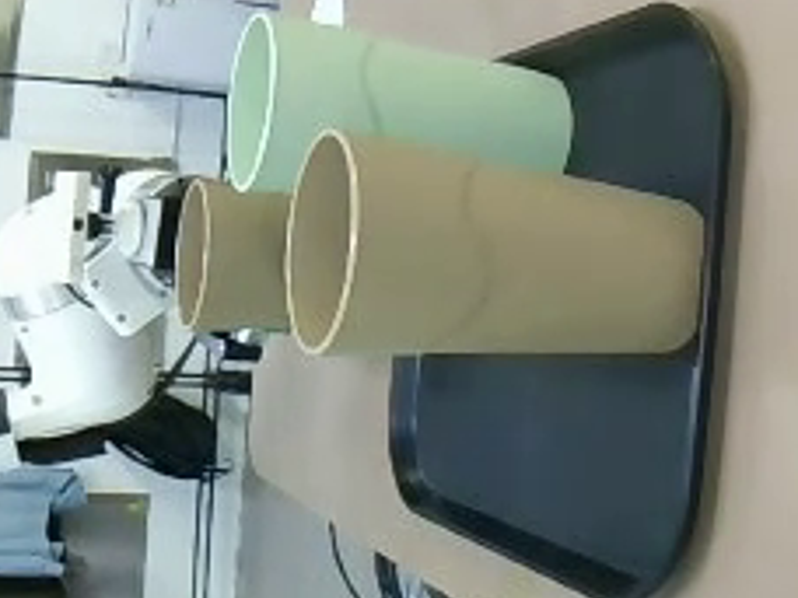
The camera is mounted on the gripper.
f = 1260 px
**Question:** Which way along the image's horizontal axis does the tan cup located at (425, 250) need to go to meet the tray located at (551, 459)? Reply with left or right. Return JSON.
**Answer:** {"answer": "right"}

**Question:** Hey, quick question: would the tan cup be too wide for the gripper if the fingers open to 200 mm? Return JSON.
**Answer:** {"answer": false}

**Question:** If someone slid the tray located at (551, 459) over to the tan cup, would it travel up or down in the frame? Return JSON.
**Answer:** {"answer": "up"}

